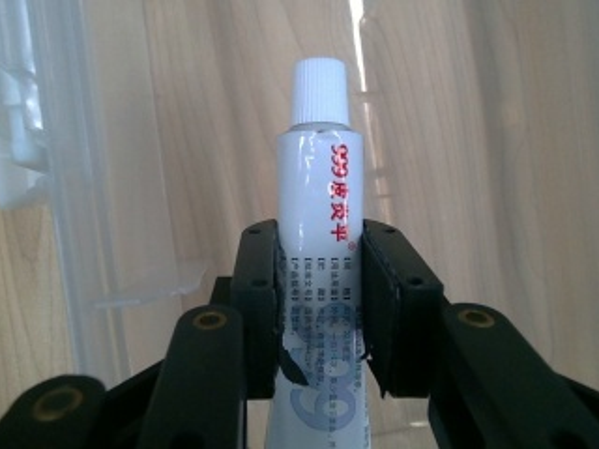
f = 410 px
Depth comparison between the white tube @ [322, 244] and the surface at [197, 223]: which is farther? surface at [197, 223]
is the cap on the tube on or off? it's on
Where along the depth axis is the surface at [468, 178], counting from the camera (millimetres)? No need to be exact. 195
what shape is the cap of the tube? it's roughly a cylinder with ridged sides.
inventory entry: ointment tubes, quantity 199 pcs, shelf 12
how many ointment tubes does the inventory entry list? it lists 199 pcs of ointment tubes.
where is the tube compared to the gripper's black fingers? the tube is between the two black fingers.
